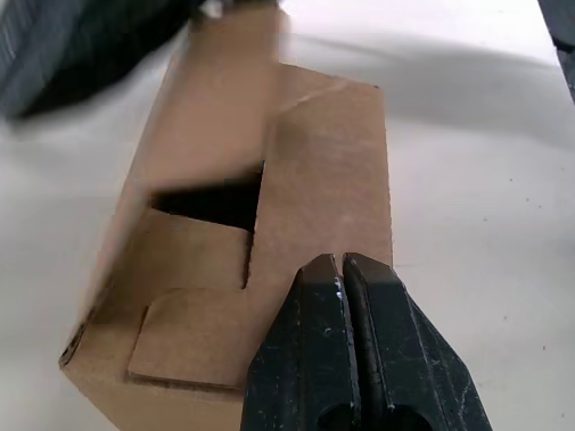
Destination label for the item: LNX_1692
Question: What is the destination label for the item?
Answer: The destination label for the item is LNX_1692.

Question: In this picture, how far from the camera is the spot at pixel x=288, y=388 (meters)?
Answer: Roughly 0.060 m from the viewpoint.

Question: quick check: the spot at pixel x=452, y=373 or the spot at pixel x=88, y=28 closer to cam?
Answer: The nearer one is the spot at pixel x=452, y=373.

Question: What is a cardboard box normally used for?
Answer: It is normally used for storing, packing or shipping things.

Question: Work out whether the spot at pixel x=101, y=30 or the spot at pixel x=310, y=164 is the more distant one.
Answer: The spot at pixel x=310, y=164 is the farther one.

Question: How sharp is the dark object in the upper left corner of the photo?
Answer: Very blurry

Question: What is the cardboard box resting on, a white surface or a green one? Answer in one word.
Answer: White

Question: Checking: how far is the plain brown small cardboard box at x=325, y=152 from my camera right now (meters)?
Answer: 0.120 m from the camera.

